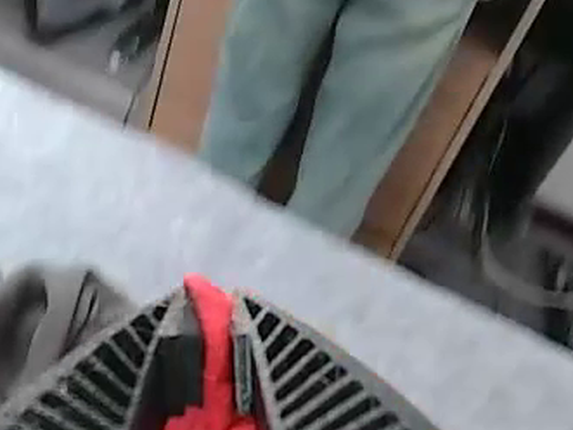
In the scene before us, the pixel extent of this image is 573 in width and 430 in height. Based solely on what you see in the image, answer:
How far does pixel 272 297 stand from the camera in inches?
23.47

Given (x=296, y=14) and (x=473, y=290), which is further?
(x=473, y=290)

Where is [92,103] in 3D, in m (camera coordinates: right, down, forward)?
(-0.470, -0.270, 1.878)

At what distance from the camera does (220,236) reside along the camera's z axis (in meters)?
0.625

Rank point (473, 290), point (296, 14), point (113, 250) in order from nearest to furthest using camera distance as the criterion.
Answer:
1. point (113, 250)
2. point (296, 14)
3. point (473, 290)

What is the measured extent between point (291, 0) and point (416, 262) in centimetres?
92.2

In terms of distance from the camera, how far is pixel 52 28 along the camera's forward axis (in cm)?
202.0

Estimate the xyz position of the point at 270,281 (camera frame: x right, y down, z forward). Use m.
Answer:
(-0.012, 0.051, 0.608)

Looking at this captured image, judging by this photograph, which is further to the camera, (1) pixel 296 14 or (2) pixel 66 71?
(2) pixel 66 71

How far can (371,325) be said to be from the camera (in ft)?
1.996

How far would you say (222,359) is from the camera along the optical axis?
12.9cm

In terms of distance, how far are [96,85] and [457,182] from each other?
2.998 feet

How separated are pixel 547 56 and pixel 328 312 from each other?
1.239 meters

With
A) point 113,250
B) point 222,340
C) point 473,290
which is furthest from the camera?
point 473,290

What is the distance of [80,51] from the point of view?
2009 mm

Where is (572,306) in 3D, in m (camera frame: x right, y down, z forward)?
(0.630, 0.199, 1.795)

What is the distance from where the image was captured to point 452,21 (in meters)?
0.978

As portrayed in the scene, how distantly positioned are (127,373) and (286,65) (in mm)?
966

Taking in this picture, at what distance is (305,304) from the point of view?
1.977ft

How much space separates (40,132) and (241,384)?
566mm

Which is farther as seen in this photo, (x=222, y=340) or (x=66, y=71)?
(x=66, y=71)

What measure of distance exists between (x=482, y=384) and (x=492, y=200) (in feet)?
4.368

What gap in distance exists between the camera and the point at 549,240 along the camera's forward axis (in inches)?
75.30
